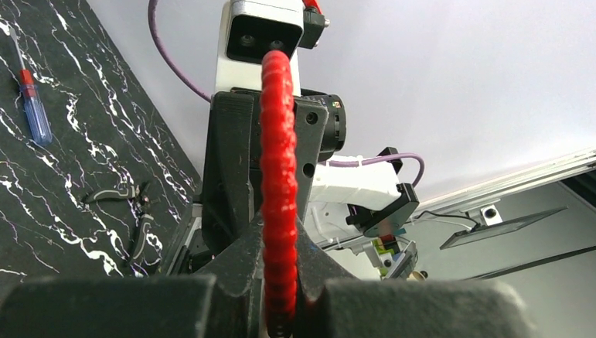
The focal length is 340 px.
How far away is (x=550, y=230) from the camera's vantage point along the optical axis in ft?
10.655

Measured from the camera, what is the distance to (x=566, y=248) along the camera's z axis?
10.237ft

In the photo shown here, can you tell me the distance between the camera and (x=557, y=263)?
10.011ft

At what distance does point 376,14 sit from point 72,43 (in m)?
0.564

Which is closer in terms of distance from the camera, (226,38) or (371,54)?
(226,38)

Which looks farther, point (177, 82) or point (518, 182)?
point (518, 182)

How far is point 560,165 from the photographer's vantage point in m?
0.827

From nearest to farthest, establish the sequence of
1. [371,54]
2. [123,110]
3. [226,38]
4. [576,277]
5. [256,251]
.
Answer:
[256,251] → [226,38] → [123,110] → [371,54] → [576,277]

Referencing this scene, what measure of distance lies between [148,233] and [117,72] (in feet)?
1.084

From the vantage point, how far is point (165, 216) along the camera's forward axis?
0.630 meters

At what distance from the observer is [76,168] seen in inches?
18.37

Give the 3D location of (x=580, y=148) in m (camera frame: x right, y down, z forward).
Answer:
(0.680, -0.048, 0.829)

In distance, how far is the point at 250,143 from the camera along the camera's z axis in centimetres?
20.1

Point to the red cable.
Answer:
[278, 165]

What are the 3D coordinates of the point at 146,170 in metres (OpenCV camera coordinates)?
(-0.289, 0.003, 0.624)

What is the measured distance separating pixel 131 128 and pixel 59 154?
187 mm

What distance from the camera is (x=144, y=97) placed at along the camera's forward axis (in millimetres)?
714

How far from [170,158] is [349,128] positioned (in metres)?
0.418
